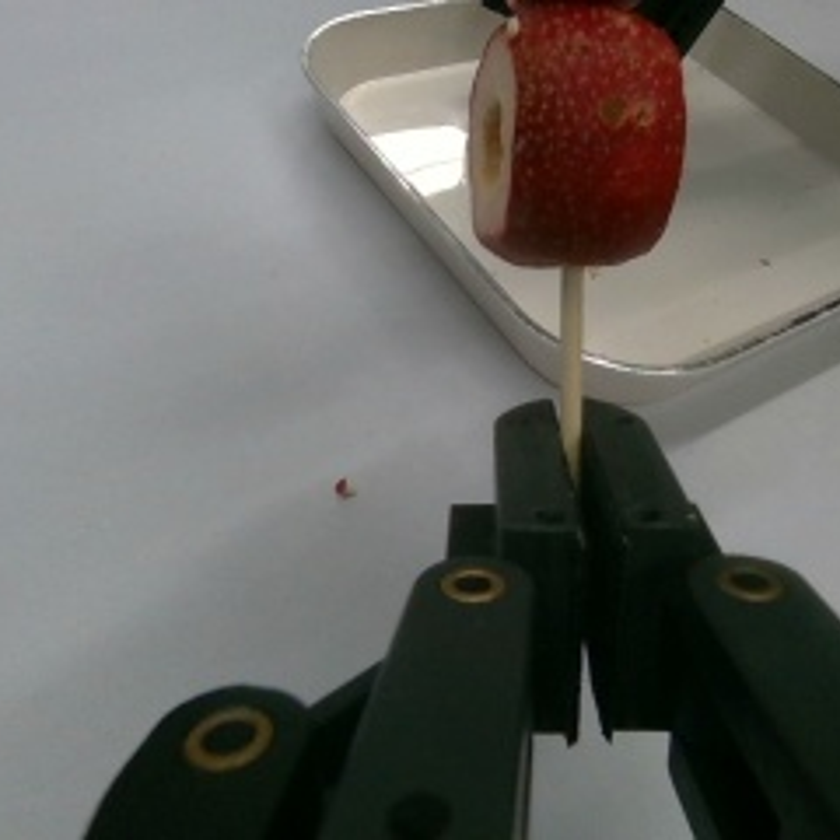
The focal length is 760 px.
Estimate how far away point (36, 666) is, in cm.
11.6
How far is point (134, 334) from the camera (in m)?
0.159
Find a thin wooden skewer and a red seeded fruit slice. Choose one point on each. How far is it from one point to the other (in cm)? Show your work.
Thin wooden skewer: pixel (572, 362), depth ~ 9.2 cm
Red seeded fruit slice: pixel (582, 134), depth ~ 7.8 cm
Gap in the image plane ~ 2.2 cm
Depth gap = 9.2 - 7.8 = 1.4 cm
Straight-line distance = sqrt(gap in the image plane**2 + depth gap**2) = sqrt(2.2**2 + 1.4**2) = 2.6 cm
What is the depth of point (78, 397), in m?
0.147
